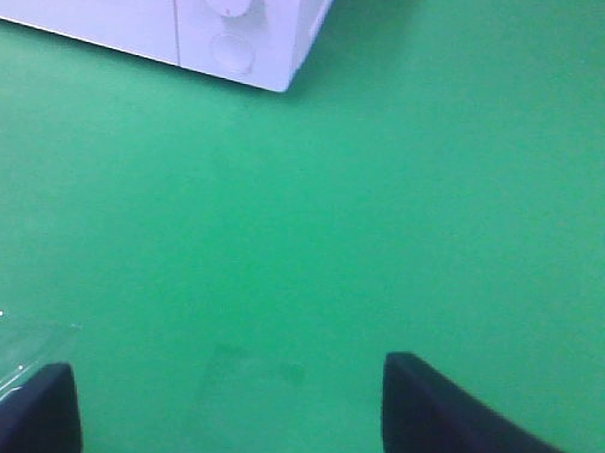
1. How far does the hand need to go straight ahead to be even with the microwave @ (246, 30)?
35.5 cm.
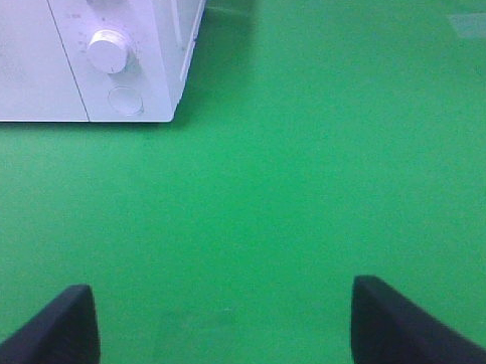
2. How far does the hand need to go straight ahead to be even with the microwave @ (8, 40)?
39.5 cm.
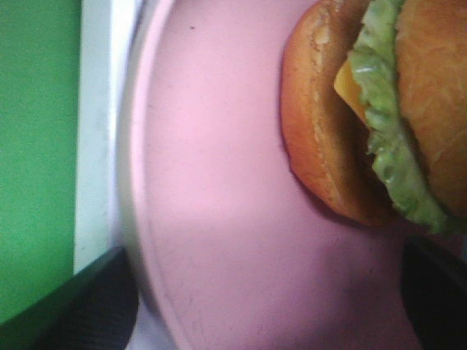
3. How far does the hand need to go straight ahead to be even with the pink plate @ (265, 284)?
3.6 cm.
